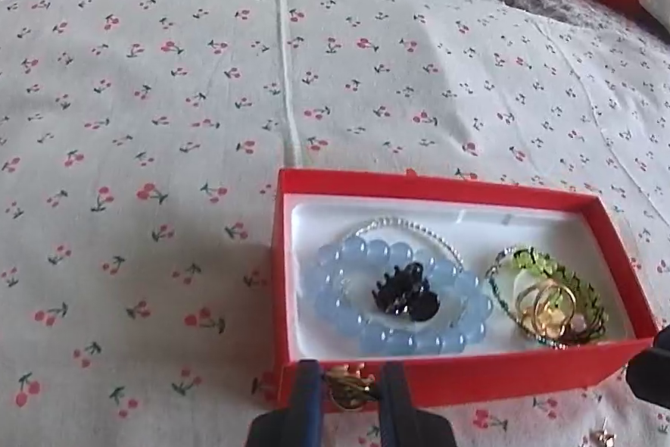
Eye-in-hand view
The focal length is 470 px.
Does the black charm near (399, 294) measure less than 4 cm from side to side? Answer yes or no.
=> Yes
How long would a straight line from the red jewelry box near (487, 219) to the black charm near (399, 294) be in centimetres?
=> 7.7
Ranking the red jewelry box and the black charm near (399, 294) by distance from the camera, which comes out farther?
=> red jewelry box
